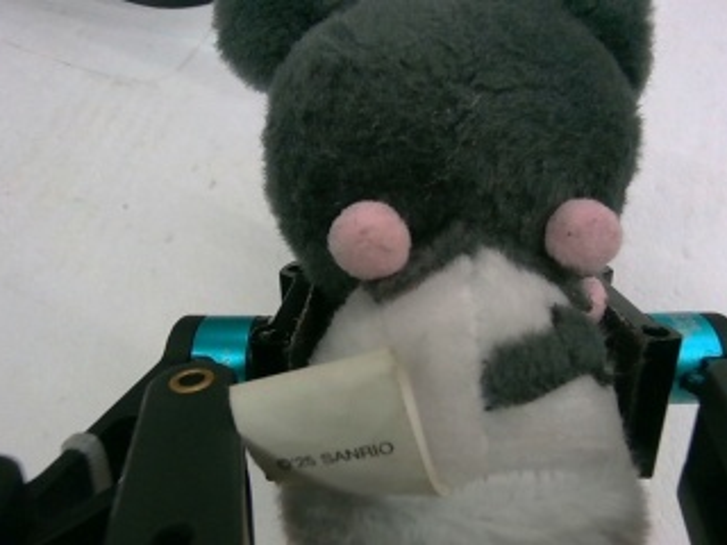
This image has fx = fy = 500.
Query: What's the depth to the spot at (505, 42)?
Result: 61 millimetres
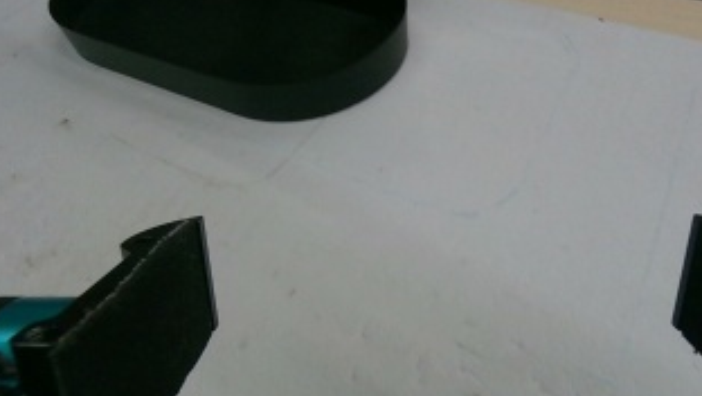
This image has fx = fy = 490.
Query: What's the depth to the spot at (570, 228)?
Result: 240 millimetres
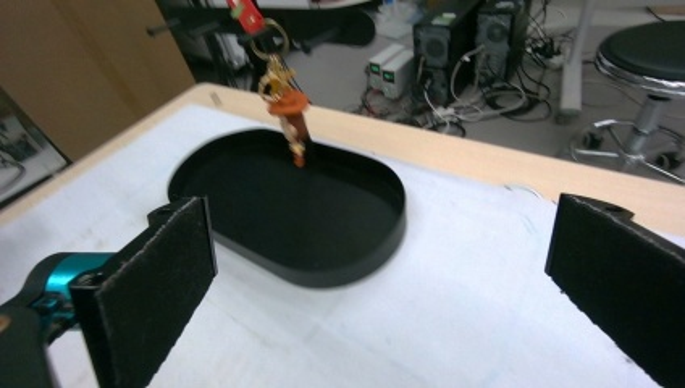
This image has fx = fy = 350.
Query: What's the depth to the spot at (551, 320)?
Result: 257 millimetres
